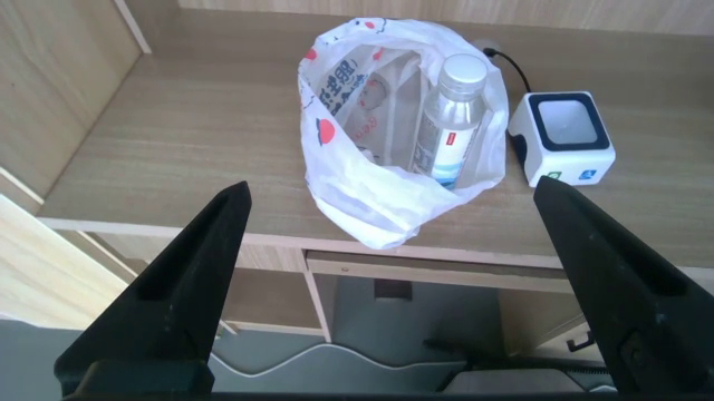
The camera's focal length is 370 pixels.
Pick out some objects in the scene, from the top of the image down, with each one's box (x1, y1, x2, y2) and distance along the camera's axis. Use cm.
1. white plastic bag: [298, 18, 509, 250]; 52.9 cm
2. clear plastic bottle: [412, 55, 488, 189]; 32.1 cm

